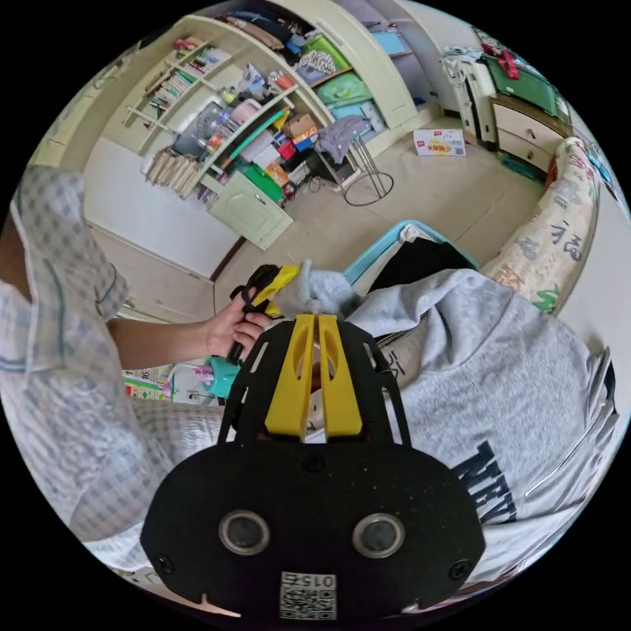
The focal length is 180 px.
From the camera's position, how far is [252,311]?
27.0cm

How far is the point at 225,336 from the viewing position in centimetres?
28.5

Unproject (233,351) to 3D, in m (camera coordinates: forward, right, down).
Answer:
(0.274, -0.132, 0.047)

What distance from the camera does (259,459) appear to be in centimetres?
4.5

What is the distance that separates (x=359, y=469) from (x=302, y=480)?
0.017m

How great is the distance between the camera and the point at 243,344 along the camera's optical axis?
0.889 feet

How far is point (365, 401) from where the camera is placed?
0.223 ft

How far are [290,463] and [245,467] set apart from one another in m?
0.014

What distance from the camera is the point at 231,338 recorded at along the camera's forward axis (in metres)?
0.286

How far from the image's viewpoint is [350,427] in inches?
2.33

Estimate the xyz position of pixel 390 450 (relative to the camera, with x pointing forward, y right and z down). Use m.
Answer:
(0.046, 0.022, 0.040)

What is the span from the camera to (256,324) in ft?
0.885

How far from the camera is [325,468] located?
43mm

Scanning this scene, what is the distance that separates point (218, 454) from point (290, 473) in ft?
0.077

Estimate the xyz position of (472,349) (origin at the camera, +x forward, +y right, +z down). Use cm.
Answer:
(23.2, 24.9, 4.4)
